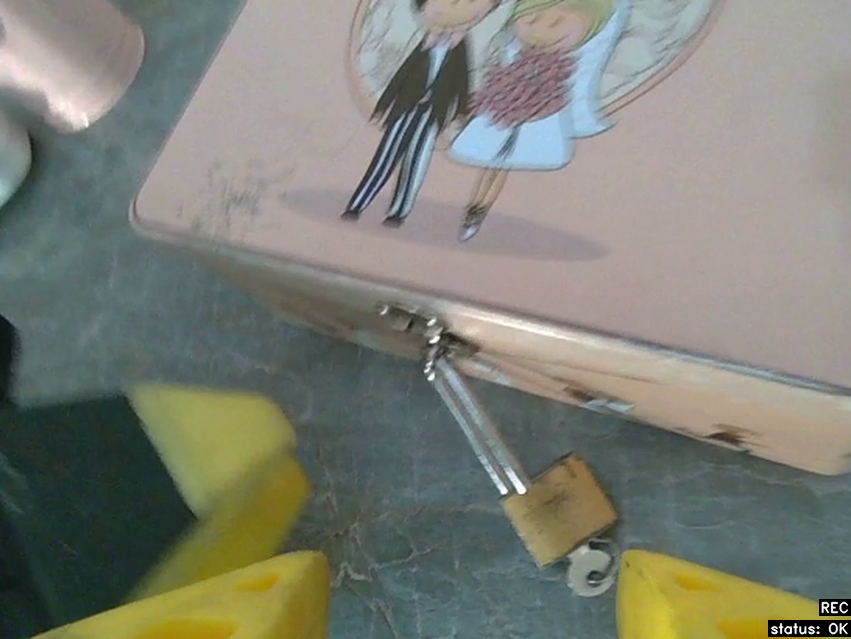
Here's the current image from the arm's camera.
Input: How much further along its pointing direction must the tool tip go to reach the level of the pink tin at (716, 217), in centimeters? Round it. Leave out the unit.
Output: 7
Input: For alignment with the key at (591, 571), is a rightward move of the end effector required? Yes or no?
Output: yes
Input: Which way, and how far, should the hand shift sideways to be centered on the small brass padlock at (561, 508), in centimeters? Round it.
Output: right 3
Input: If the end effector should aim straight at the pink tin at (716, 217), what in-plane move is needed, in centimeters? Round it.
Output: right 5, up 4
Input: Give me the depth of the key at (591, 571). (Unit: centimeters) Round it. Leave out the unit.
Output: 20
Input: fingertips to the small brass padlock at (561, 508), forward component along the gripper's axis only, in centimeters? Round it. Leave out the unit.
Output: 8
